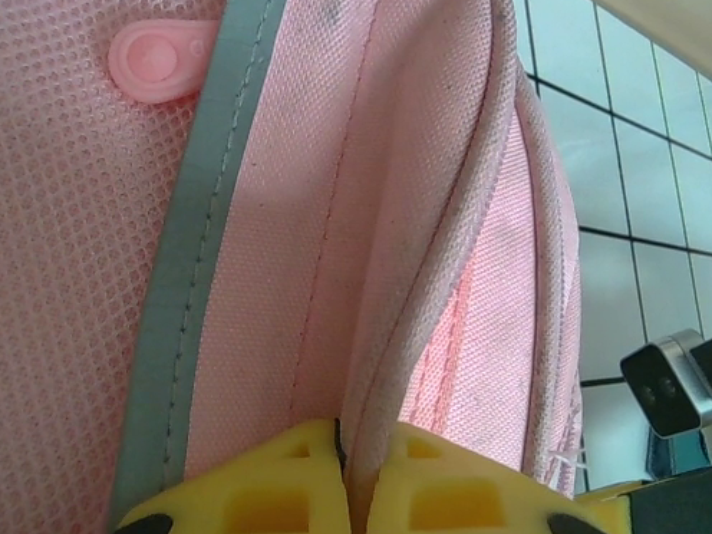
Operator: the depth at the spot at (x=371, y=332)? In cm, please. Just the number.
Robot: 7.6
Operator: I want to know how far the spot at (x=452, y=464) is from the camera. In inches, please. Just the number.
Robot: 3.0
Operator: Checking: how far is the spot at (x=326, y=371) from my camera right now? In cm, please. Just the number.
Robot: 9.0
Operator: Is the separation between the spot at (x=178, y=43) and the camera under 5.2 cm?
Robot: No.
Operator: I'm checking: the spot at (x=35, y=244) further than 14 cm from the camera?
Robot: No.
